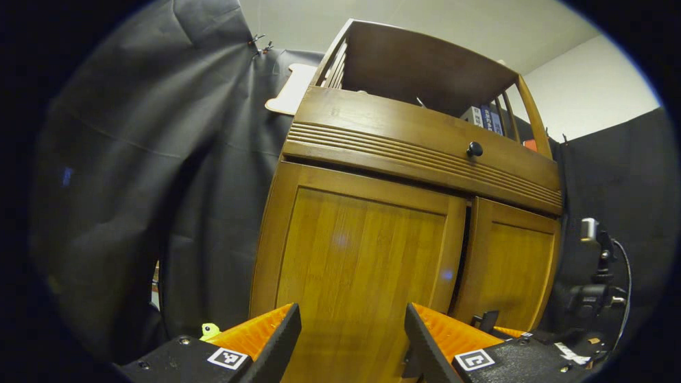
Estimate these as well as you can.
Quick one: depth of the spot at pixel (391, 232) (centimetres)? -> It's 26.7 centimetres away.
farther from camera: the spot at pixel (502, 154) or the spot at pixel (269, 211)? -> Farther: the spot at pixel (502, 154)
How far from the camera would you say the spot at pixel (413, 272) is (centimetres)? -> Estimated at 25.6 centimetres.
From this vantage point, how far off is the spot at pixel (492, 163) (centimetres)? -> Depth: 29.4 centimetres.
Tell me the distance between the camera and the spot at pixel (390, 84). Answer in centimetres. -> Close to 70.2 centimetres.
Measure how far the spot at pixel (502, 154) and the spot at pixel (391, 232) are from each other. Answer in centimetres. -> Estimated: 25.8 centimetres.
